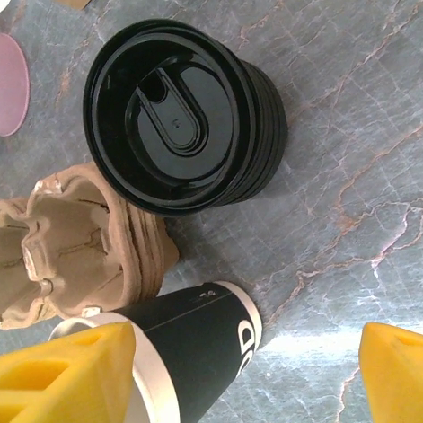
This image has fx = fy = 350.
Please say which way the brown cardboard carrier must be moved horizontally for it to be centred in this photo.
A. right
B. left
A.
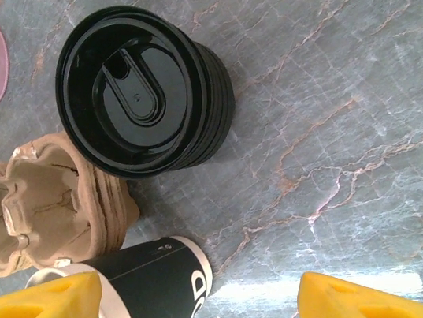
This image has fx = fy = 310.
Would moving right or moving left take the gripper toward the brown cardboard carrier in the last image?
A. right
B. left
B.
